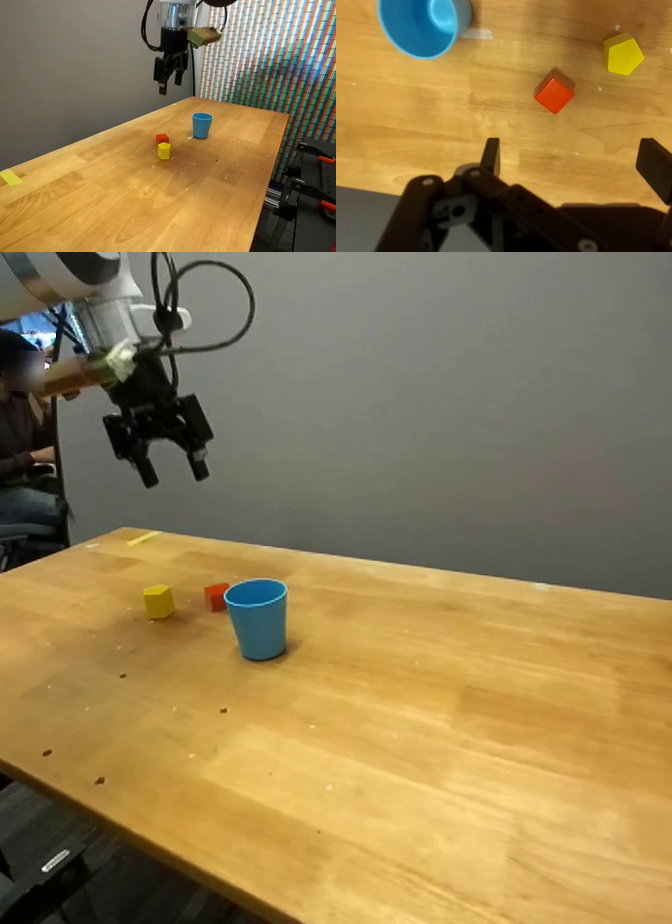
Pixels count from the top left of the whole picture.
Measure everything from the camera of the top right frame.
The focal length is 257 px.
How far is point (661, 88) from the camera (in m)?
0.324
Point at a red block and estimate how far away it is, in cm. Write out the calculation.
Location: (554, 94)
Endpoints: (543, 105), (567, 77)
Apparent size = √((567 - 543)² + (105 - 77)²) = 37 px
Actual size ≈ 4.9 cm
Distance = focal length · actual size / apparent size = 257 · 4.9 / 37 = 34.0 cm
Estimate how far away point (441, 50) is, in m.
0.267
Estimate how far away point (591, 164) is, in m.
0.390
